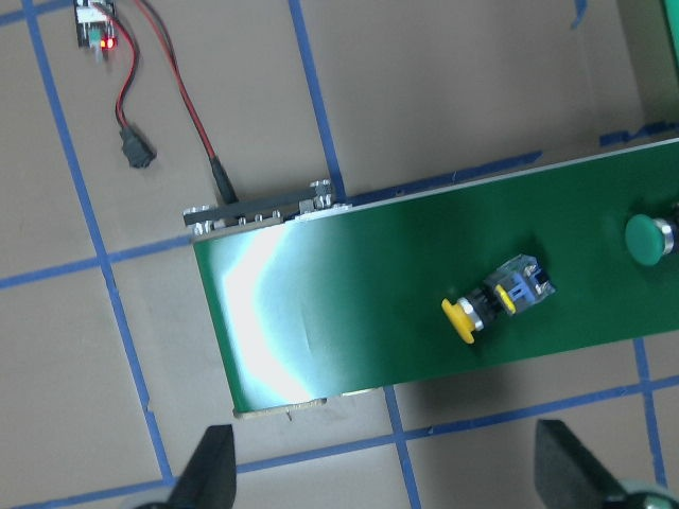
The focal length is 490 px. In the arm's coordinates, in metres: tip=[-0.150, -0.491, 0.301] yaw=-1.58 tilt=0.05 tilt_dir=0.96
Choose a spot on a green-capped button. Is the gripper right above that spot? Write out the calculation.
Green-capped button: pixel (644, 239)
Going straight down, the gripper lands at: (371, 301)
Gap right in the picture: about 0.205 m
Gap up in the picture: about 0.048 m
Picture right, in the arm's axes = (cos(yaw), sin(yaw)) = (cos(-1.58), sin(-1.58)) = (-0.009, -1.000)
Picture up, in the arm's axes = (-sin(yaw), cos(yaw)) = (1.000, -0.009)
Move = gap right * picture right + gap up * picture up = 0.205 * (-0.009, -1.000) + 0.048 * (1.000, -0.009) = (0.046, -0.205) m
Target = tip + move = (-0.150, -0.491) + (0.046, -0.205) = (-0.104, -0.696) m
Length of the move = sqrt(0.046^2 + (-0.205)^2) = 0.210 m
Lined up (within 0.02 m)? 0.210 >= 0.02, so no
